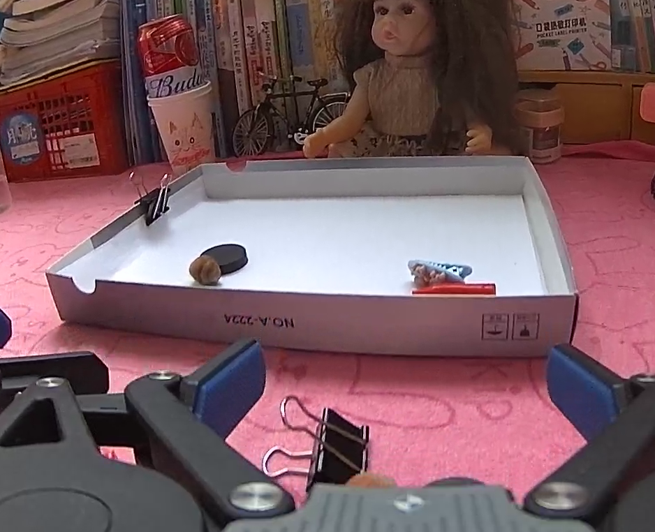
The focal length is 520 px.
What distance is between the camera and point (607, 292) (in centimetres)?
27.4

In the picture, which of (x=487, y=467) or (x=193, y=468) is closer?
(x=193, y=468)

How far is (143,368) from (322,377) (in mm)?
98

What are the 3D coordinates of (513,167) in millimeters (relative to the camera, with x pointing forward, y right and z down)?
(413, 156, -83)

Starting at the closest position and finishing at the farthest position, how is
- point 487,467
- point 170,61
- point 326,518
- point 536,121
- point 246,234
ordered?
point 326,518 → point 487,467 → point 246,234 → point 536,121 → point 170,61

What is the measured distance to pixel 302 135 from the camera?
0.603 m

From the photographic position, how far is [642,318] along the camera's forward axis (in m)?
0.247

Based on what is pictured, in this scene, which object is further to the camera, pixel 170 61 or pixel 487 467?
pixel 170 61

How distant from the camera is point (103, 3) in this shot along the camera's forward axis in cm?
55.7

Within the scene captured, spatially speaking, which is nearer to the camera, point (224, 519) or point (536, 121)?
point (224, 519)

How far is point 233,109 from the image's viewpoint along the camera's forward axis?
638mm

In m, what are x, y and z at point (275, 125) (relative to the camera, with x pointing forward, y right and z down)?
(0.620, -0.066, -0.170)

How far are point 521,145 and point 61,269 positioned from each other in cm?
42.4

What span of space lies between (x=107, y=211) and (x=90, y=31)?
0.853ft

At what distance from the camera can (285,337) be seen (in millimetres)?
261

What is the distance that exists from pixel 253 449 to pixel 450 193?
0.977 ft

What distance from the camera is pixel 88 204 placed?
54.3cm

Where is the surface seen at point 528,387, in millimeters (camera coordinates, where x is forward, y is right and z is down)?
(218, 89, 56)

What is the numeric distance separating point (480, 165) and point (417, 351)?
231 mm

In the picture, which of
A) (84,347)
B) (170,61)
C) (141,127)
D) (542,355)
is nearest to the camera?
(542,355)

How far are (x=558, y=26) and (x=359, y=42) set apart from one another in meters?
0.222

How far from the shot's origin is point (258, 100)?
0.638 meters

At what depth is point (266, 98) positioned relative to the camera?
614 millimetres
